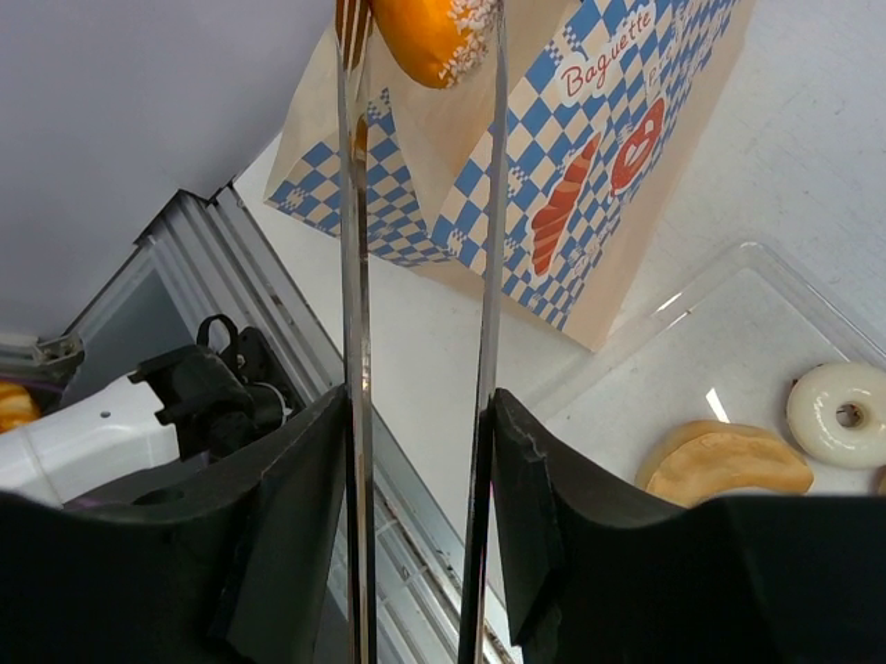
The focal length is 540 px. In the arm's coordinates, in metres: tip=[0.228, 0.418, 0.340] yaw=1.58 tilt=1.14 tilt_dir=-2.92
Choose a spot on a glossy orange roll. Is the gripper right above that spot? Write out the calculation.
Glossy orange roll: at (429, 35)
Going straight down, the gripper lands at: (596, 438)
Offset right in the image ≈ 0.010 m, after correcting for the viewing angle (in raw pixels, the point is left of the landing spot)
Offset up in the image ≈ 0.098 m
Image right, in the arm's axes = (cos(yaw), sin(yaw)) = (cos(1.58), sin(1.58)) = (-0.009, 1.000)
Image up, in the arm's axes = (-sin(yaw), cos(yaw)) = (-1.000, -0.009)
Move = offset right · image right + offset up · image up = 0.010 · (-0.009, 1.000) + 0.098 · (-1.000, -0.009) = (-0.098, 0.009) m
Goal = tip + move = (0.228, 0.418) + (-0.098, 0.009) = (0.130, 0.427) m
Length of the move = √((-0.098)² + 0.009²) = 0.098 m
Lined up (within 0.02 m)? 0.098 ≥ 0.02, so no
